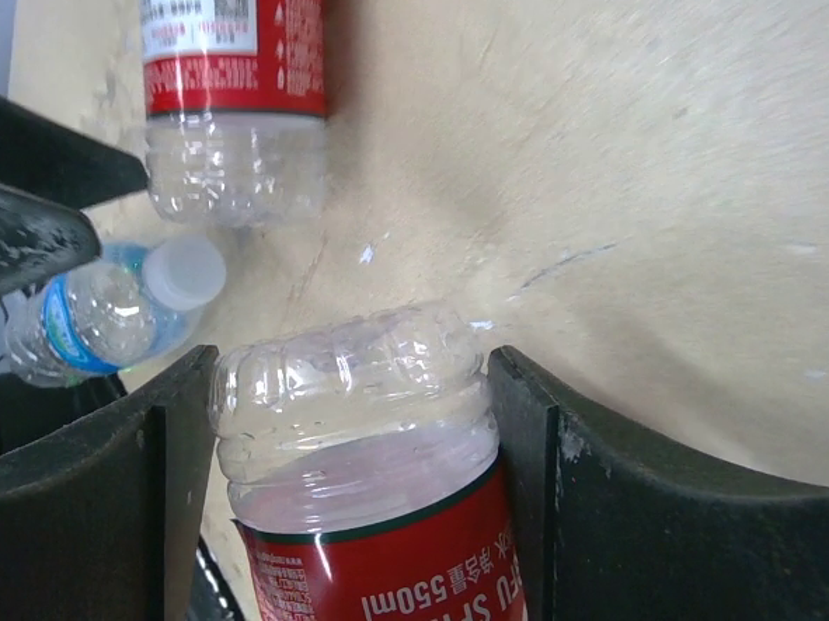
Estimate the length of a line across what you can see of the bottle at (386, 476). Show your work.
True size ~ 5.3 cm
Edge pixels: (231, 502), (496, 458)
Size in the image = sqrt((496 - 231)**2 + (502 - 458)**2) = 269 px
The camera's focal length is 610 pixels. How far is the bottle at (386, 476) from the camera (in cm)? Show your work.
Depth = focal length * true size / size in the image = 610 * 5.3 / 269 = 12.0 cm
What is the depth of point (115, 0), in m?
0.344
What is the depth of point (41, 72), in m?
0.448
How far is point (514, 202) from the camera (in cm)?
17.8
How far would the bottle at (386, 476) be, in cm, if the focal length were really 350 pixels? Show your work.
Depth = focal length * true size / size in the image = 350 * 5.3 / 269 = 6.9 cm
